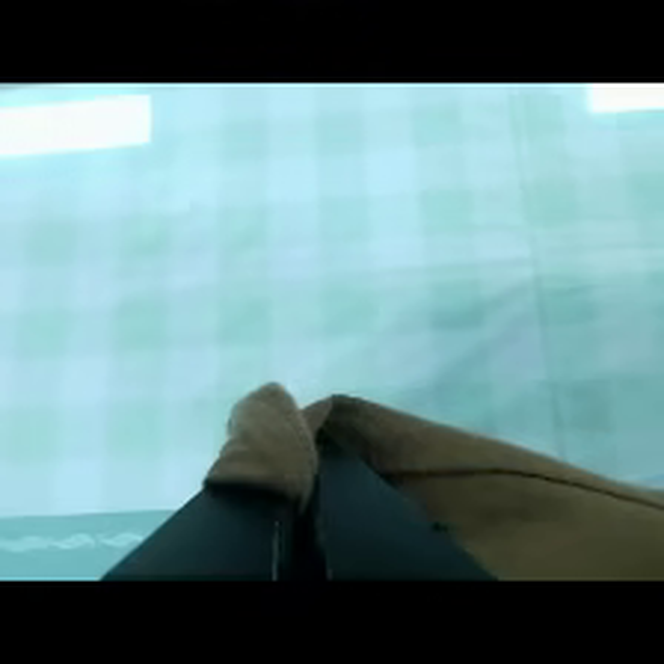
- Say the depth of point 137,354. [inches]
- 20.7 inches
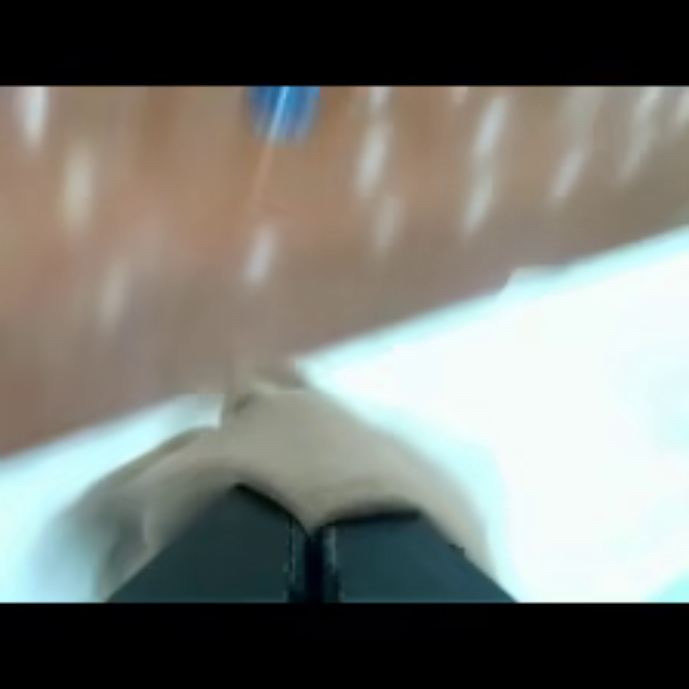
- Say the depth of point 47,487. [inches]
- 26.5 inches
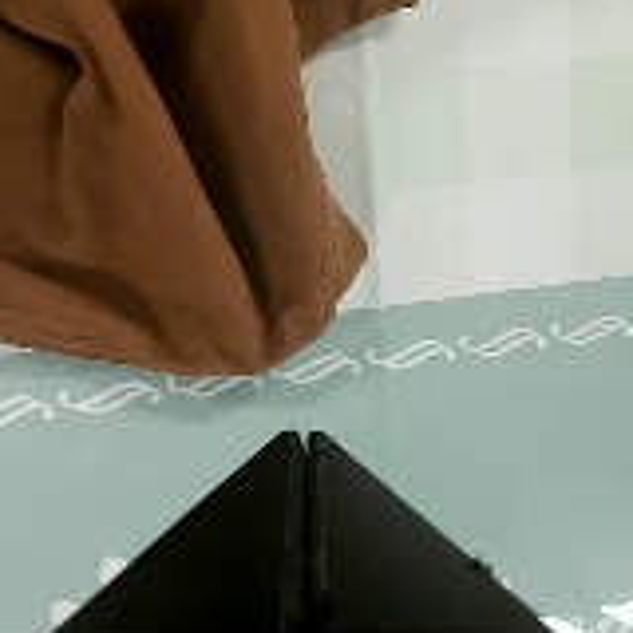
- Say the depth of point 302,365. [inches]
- 12.6 inches
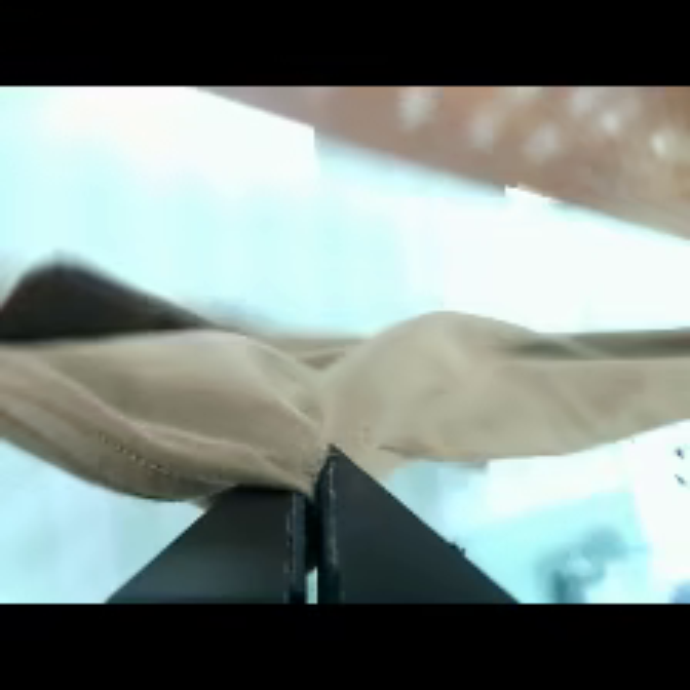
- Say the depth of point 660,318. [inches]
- 42.3 inches
